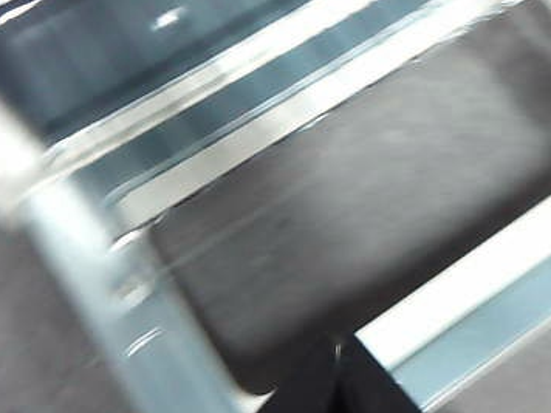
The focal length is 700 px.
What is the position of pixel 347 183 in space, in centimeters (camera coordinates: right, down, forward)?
(3.6, -1.2, 34.8)

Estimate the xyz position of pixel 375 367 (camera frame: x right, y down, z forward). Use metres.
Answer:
(0.015, 0.024, 0.104)

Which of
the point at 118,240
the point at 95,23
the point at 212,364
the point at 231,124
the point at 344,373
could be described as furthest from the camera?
the point at 95,23

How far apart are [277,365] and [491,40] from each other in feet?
0.662

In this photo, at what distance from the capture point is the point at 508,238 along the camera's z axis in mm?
295

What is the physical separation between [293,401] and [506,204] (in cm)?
26.8

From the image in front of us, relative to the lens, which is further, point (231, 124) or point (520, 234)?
point (231, 124)

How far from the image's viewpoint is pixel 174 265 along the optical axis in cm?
34.2

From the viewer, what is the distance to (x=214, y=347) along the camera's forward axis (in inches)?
12.94

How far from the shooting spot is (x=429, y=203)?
342 millimetres

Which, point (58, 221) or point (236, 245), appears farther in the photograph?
point (236, 245)

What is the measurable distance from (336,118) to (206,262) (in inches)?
3.85

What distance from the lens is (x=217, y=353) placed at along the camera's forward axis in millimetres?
328

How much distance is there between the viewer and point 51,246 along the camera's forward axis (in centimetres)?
30.7

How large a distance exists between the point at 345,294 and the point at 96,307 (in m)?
0.111

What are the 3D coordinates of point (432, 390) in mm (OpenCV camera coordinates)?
(61, 72, 271)

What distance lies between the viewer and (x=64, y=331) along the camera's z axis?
335 millimetres

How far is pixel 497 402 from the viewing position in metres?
0.315

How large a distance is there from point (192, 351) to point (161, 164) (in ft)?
0.283

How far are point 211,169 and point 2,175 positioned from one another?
3.57 inches

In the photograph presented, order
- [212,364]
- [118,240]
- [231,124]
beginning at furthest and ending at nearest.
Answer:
[231,124]
[118,240]
[212,364]

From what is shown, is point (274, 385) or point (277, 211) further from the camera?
point (277, 211)

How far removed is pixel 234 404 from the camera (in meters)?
0.279
